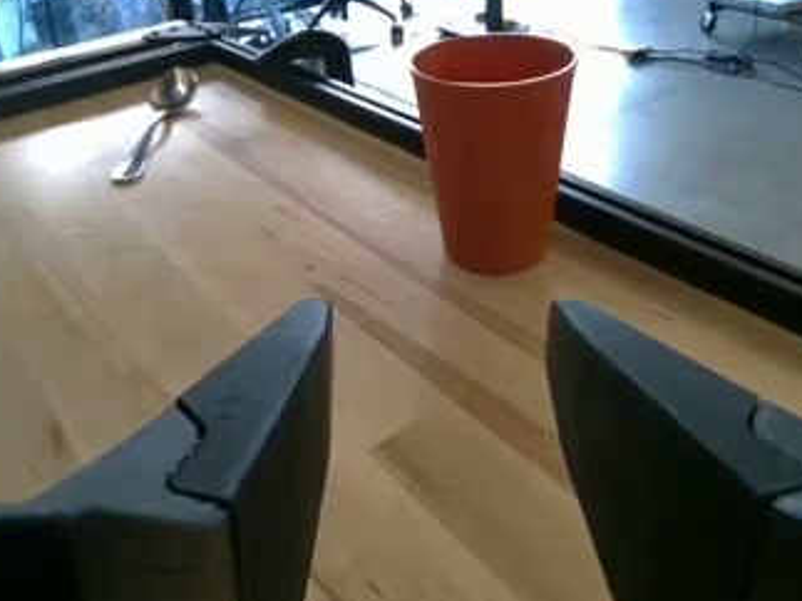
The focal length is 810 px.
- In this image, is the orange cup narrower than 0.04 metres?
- No
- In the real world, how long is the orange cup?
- 0.119 metres
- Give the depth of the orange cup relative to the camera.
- 0.363 metres
